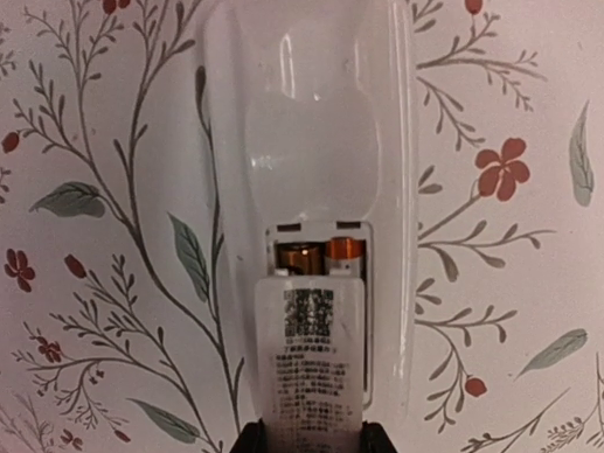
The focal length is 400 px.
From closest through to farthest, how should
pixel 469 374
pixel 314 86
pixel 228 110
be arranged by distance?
pixel 314 86 → pixel 228 110 → pixel 469 374

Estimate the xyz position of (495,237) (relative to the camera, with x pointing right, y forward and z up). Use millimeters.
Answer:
(58, 109, -3)

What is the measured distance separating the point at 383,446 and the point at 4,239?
14.4 centimetres

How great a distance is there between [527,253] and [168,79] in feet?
0.386

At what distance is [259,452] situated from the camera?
82 mm

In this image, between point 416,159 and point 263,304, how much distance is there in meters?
0.056

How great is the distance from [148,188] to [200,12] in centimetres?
5.2

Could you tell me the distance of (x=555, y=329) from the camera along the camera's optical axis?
11.7cm

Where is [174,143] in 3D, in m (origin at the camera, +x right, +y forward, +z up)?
(-0.036, 0.107, 0.024)

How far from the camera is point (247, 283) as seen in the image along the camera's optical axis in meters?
0.118

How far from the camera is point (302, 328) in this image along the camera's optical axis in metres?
0.084

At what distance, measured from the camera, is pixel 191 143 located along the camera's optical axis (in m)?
0.107

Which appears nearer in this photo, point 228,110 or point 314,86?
point 314,86

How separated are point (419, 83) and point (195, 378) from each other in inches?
4.76

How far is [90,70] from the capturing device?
0.333 ft

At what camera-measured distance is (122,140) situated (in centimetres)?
10.8

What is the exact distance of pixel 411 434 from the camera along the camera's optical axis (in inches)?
5.33

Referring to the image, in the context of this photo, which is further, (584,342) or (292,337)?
(584,342)

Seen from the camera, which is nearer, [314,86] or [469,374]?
[314,86]

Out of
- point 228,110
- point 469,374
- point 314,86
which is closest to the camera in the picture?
point 314,86

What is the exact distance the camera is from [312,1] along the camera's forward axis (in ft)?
0.286

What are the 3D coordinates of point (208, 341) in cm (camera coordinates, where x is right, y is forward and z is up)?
(-3.1, 12.7, -3.8)
